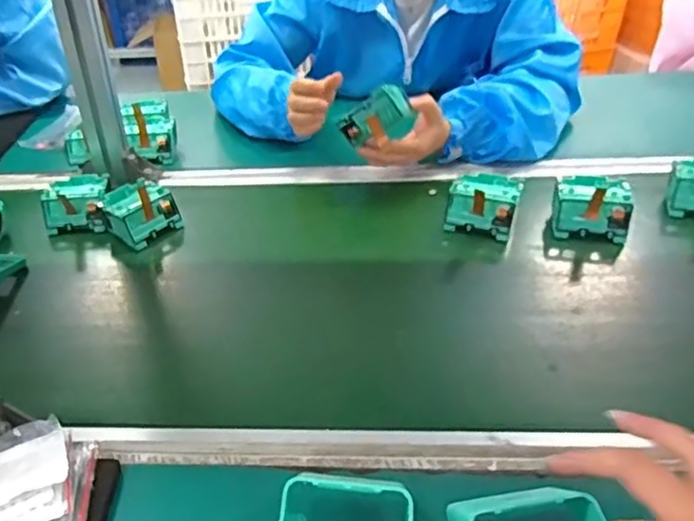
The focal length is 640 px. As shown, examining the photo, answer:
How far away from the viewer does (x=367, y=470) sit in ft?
1.548

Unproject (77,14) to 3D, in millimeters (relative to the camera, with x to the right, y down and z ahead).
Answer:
(-307, -278, 706)

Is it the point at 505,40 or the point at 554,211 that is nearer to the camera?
the point at 554,211

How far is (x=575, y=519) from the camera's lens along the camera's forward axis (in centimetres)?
40.6

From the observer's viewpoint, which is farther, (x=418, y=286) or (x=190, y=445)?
(x=418, y=286)

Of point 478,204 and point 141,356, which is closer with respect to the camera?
point 141,356

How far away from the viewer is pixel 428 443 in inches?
19.97

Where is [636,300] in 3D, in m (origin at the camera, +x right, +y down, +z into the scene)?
(0.277, 0.041, 0.661)

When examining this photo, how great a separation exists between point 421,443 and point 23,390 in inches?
14.40

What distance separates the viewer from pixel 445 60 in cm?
99.7

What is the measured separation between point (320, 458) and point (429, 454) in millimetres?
84

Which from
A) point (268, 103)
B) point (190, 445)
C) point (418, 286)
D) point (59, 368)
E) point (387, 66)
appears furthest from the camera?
point (387, 66)

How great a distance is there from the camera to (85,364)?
2.013 ft

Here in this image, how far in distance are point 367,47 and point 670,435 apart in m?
0.789

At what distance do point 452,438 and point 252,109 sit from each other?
56.4 cm

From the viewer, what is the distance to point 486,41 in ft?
3.229

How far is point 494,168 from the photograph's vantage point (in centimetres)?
86.1

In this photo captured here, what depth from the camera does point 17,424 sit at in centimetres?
48.0

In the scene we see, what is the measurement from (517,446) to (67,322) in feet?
1.493

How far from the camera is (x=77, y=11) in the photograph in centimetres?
70.5

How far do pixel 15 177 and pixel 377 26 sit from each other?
0.570m

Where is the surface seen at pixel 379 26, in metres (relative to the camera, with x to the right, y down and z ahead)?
(0.041, -0.345, 0.983)

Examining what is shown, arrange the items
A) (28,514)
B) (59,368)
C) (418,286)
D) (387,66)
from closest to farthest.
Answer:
(28,514)
(59,368)
(418,286)
(387,66)
